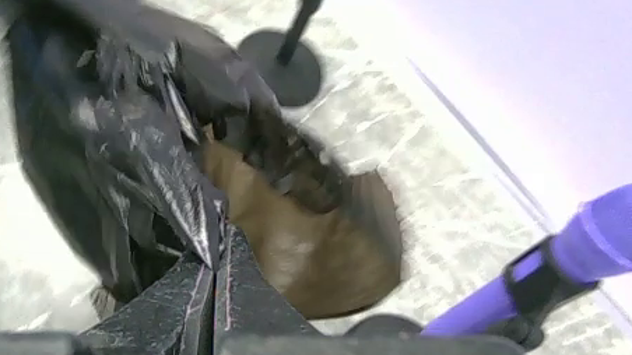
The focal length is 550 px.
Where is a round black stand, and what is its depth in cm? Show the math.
Pixel: (294, 78)
Edges: (260, 31), (313, 98)
Apparent span = √((313 - 260)² + (98 - 31)²) = 85 px
True span ≈ 10.4 cm
Depth = focal length × true span / apparent span = 550 × 10.4 / 85 = 67.3 cm
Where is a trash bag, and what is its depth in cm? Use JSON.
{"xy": [225, 109], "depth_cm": 17.0}
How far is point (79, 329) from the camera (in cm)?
46.8
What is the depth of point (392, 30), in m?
0.731
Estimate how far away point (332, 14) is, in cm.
73.2
